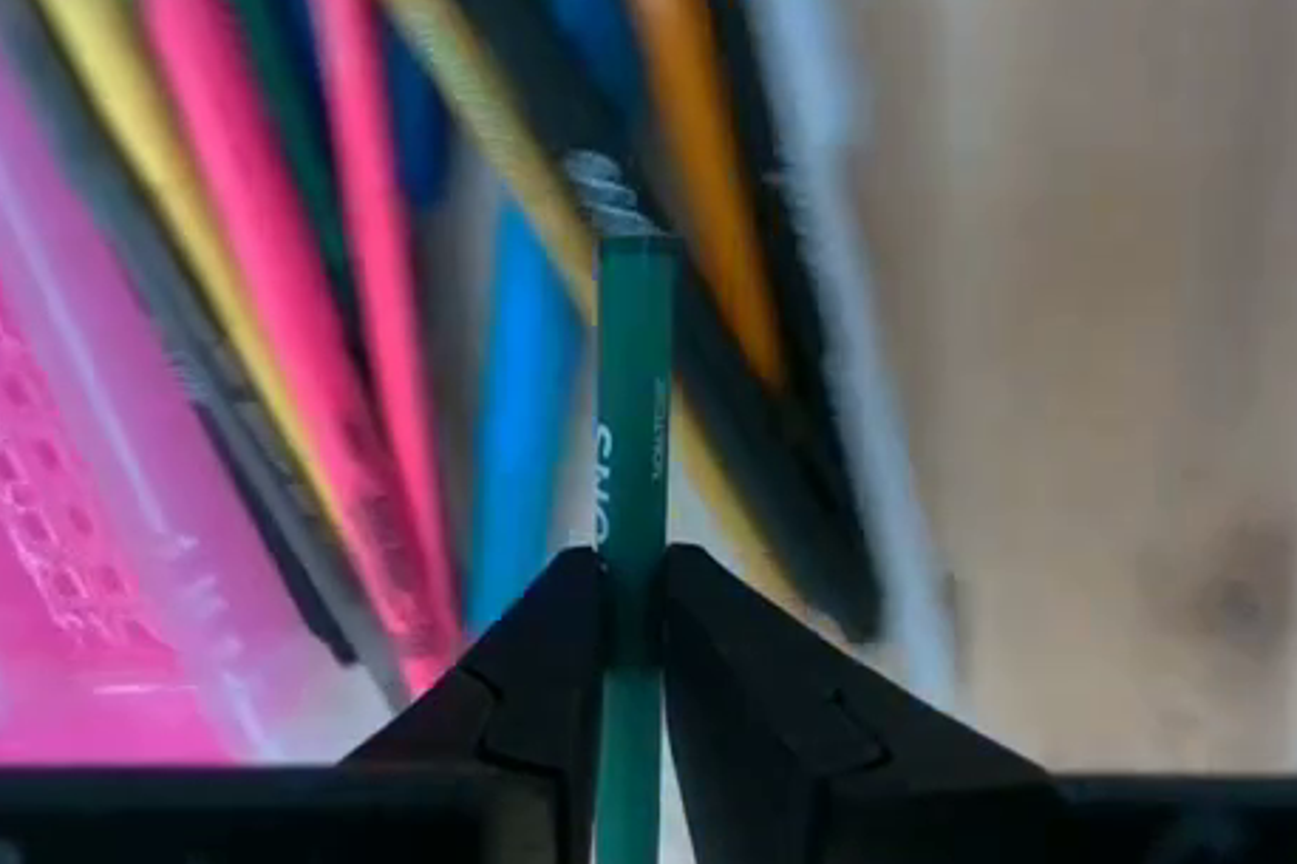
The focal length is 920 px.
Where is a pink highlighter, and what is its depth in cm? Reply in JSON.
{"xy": [185, 12], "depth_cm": 13.0}
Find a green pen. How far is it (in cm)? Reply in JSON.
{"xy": [624, 550], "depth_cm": 9.6}
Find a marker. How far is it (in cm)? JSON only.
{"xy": [278, 497], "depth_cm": 16.9}
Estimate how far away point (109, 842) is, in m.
0.035
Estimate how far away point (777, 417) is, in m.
0.130
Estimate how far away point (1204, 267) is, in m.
0.116
